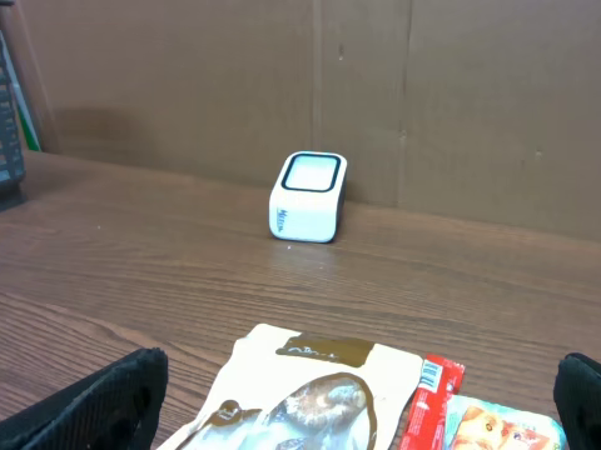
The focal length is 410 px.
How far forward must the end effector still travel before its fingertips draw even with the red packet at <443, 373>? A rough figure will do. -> The red packet at <443, 373>: 18 cm.
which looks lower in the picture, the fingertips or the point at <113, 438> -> The point at <113, 438> is lower in the picture.
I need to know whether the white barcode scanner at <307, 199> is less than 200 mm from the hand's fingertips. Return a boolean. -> false
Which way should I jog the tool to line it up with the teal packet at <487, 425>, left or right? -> Hmm, right.
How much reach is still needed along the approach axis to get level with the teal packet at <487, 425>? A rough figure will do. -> Around 10 cm to go.
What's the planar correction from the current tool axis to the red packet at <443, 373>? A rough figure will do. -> In the gripper's frame, pointing the fingers straight at the red packet at <443, 373> calls for a shift of 6 cm to the right and 18 cm down.
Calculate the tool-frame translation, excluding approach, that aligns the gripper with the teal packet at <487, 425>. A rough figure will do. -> To line the gripper up with the teal packet at <487, 425> in its own frame, it should move 7 cm to the right and 14 cm down.
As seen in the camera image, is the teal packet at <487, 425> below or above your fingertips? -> In the camera image, the teal packet at <487, 425> is below the fingertips.
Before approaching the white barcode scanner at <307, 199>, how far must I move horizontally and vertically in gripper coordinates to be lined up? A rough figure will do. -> To line the gripper up with the white barcode scanner at <307, 199> in its own frame, it should move 7 cm to the left and 12 cm down.
